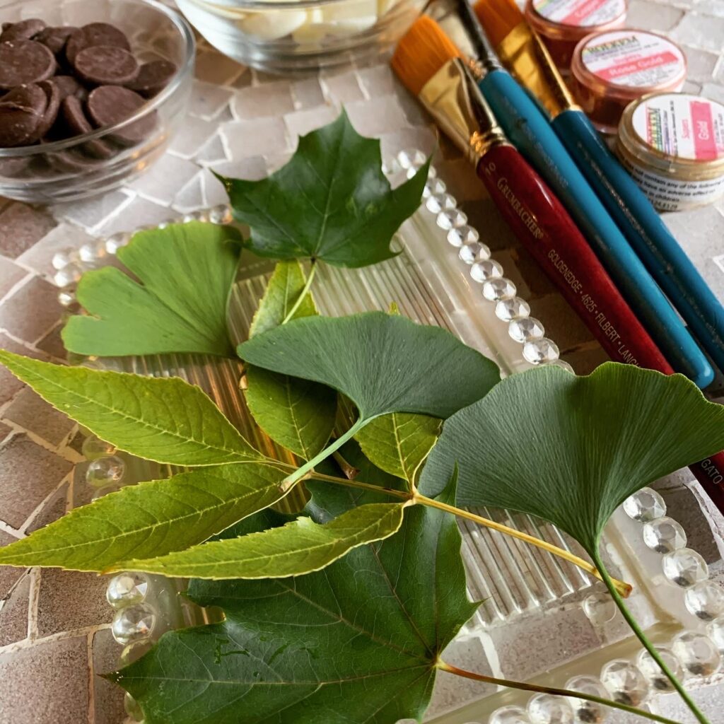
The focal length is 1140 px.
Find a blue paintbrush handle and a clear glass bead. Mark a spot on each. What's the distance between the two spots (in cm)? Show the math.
Blue paintbrush handle: pixel (594, 221), depth: about 33.0 cm
Clear glass bead: pixel (625, 682), depth: about 25.0 cm
Difference in the image plane: about 11.1 cm
Depth difference = 33.0 - 25.0 = 8.0 cm
Distance = sqrt(difference in the image plane^2 + depth difference^2) = sqrt(11.1^2 + 8.0^2) = 13.7 cm
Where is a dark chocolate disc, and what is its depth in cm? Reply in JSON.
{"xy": [106, 66], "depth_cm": 36.2}
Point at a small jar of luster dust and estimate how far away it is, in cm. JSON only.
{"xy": [623, 71], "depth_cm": 37.3}
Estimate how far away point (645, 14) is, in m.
0.423
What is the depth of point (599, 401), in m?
0.261
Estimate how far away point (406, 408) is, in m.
0.273
